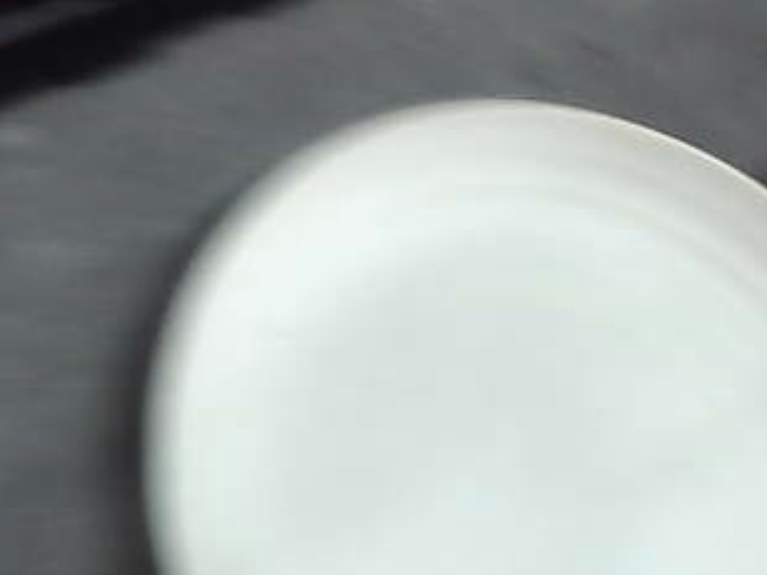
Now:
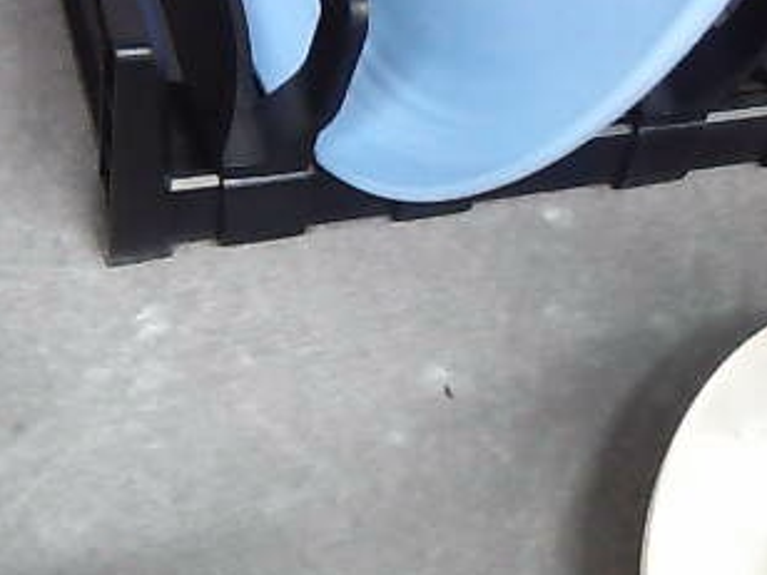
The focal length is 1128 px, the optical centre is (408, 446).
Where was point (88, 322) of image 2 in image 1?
out of view
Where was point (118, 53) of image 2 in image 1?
out of view
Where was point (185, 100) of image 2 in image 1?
out of view
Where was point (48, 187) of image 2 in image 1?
out of view
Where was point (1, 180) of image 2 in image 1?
out of view
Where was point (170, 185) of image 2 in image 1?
out of view
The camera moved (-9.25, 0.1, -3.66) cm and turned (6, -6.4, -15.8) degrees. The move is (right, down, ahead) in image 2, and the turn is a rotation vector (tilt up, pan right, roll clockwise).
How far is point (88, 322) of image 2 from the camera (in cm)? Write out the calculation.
Match in image 1: out of view, so can't triangulate
Depth by eye ≈ 29.0 cm
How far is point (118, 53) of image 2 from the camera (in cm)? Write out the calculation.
Match in image 1: out of view, so can't triangulate
Depth by eye ≈ 22.8 cm
